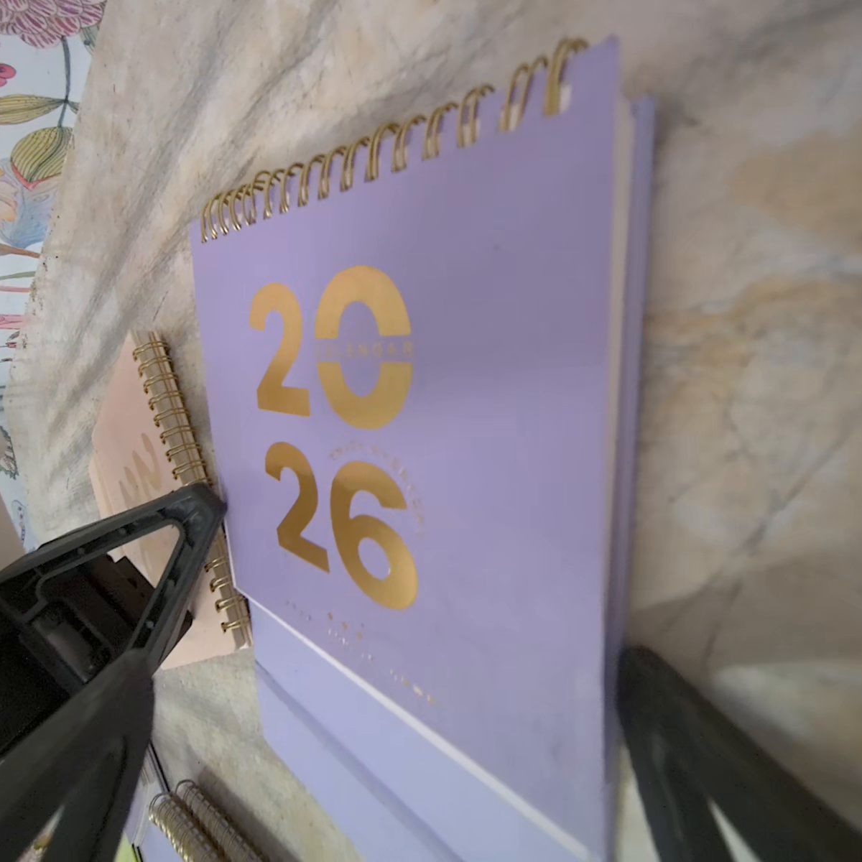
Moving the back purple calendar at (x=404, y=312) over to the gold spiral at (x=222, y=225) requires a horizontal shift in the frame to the left.
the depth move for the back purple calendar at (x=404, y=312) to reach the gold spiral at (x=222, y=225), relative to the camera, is farther
